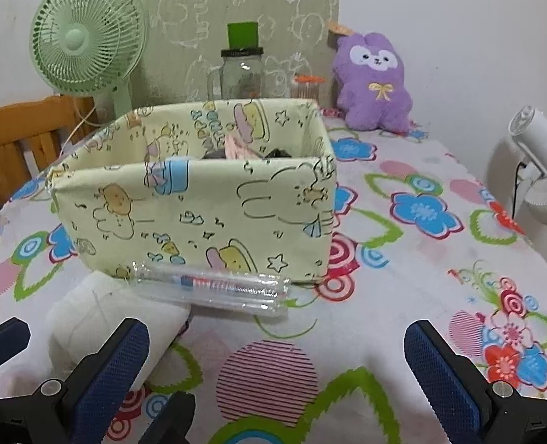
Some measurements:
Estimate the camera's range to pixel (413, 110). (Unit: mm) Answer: 617
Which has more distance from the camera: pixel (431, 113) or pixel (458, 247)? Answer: pixel (431, 113)
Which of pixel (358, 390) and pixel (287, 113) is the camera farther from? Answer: pixel (287, 113)
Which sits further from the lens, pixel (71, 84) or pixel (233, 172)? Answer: pixel (71, 84)
